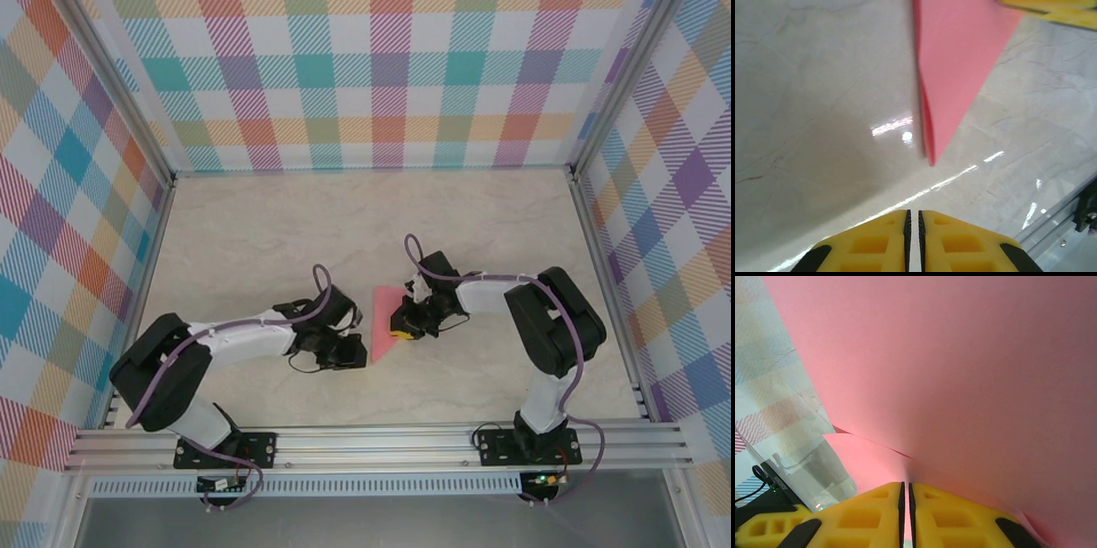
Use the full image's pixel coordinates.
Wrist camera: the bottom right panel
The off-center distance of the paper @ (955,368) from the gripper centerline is 10 mm to the right.
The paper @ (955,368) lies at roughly 54 mm from the camera.
